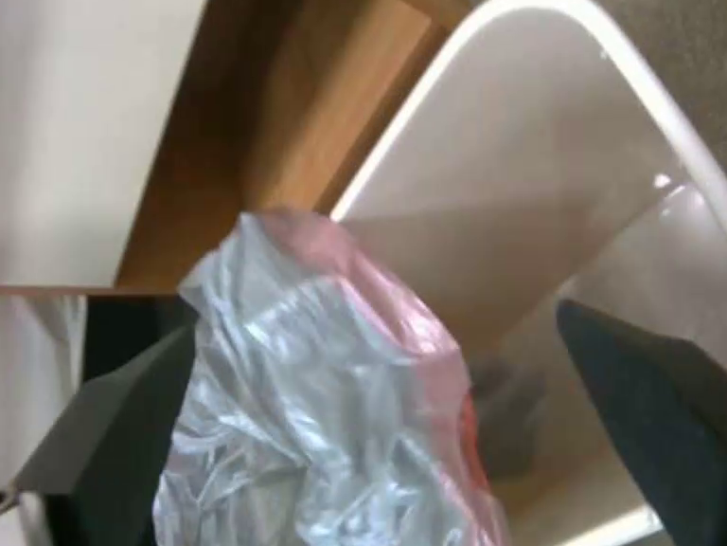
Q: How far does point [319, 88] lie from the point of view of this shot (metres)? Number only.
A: 0.583
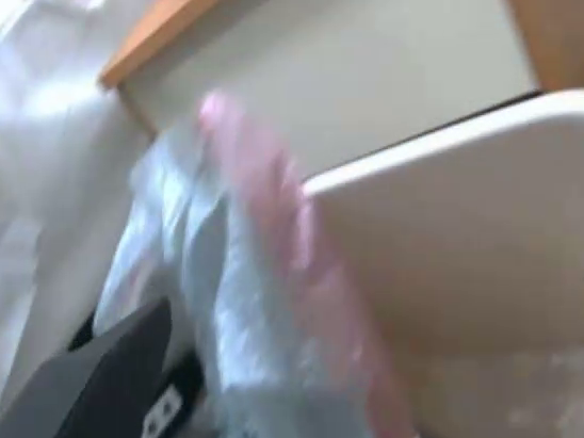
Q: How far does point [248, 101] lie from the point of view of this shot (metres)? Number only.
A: 0.473
